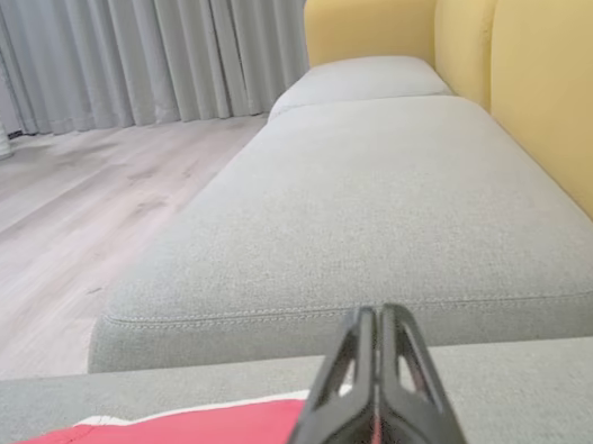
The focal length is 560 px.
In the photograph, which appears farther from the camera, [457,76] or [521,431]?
[457,76]

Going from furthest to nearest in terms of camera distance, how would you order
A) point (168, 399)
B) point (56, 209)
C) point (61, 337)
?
point (56, 209) > point (61, 337) > point (168, 399)

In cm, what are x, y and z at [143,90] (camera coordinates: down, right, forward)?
(-81.0, -93.7, 370.2)

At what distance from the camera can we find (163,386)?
0.361 metres

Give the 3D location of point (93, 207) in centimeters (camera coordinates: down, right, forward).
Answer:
(-4.7, -72.5, 213.2)

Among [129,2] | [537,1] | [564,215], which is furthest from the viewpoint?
[129,2]

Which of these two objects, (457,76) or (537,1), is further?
(457,76)

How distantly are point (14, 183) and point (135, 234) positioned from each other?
3.807ft

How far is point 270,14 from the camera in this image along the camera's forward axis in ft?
11.335

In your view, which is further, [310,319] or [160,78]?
[160,78]

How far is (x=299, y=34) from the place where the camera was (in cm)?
346.8

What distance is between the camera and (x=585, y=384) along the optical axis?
0.291 metres

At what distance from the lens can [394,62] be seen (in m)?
2.234

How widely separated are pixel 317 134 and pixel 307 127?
6.8 centimetres

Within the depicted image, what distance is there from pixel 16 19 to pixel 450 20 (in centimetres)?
282.0

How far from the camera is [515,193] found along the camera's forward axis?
0.657m

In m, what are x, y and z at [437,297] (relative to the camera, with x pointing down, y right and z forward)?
(0.068, 0.127, 0.487)

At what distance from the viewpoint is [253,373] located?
36.2 centimetres

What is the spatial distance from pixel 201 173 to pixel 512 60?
151.4 cm

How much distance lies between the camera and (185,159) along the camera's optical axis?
268.4 centimetres

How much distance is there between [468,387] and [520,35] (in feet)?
3.189

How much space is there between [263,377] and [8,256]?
5.331ft

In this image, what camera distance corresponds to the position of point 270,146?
1.024 metres
